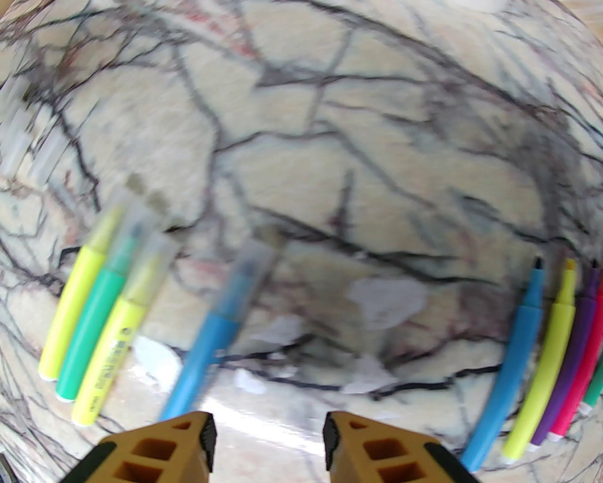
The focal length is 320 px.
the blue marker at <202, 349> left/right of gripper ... left
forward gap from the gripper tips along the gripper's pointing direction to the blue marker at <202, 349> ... 37 mm
